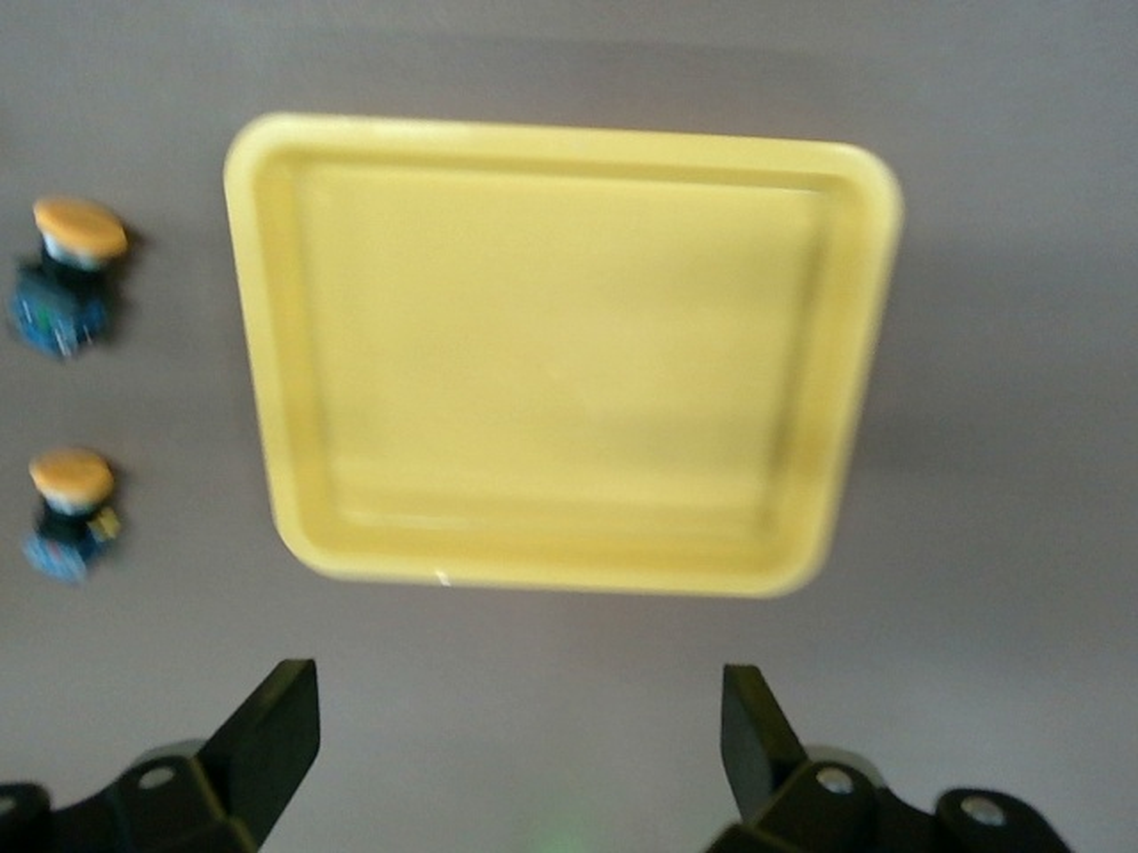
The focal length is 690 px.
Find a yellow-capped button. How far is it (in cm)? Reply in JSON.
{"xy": [73, 475], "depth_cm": 41.4}
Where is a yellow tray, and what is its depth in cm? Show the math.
Position in the image: (559, 356)
Edge pixels: (250, 343), (864, 372)
Size in the image = sqrt((864 - 250)^2 + (372 - 343)^2) = 615 px
Real size ≈ 33.7 cm
Depth = focal length * real size / size in the image = 690 * 33.7 / 615 = 37.8 cm
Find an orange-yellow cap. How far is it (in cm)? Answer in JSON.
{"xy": [84, 230], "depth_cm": 35.2}
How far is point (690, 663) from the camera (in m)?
0.489
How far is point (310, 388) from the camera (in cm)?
40.5
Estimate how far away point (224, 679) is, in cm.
50.6
